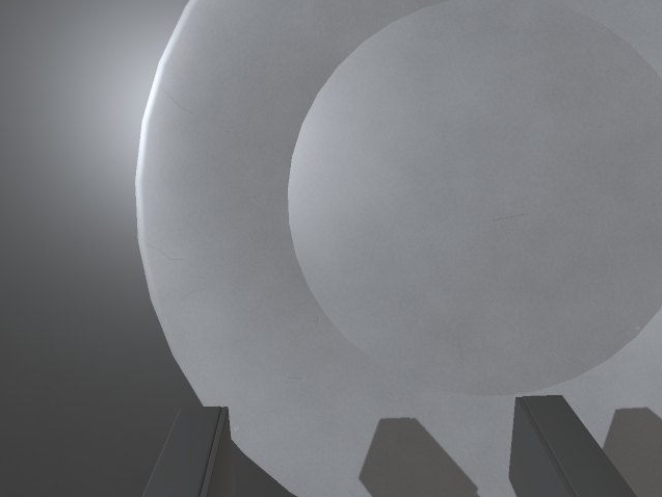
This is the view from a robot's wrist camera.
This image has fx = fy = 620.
Not the pixel distance, the real one: how far is pixel column 336, row 357 from the plate at column 411, row 232?
Just about 0.053 m.
Tell me the distance between pixel column 415, row 63 and pixel column 96, row 71.
Looks like 0.123 m.
i need the depth for pixel column 336, row 357
The depth is 0.225 m.
Pixel column 415, row 63 is how far from the camera?
Depth: 0.219 m.
How much is the distance from pixel column 341, row 183 to pixel column 276, row 157?
Just about 0.025 m.
In this photo, does the plate at column 411, row 232 lie less than 0.1 m from the point the shot was taken from? True or false?
False.
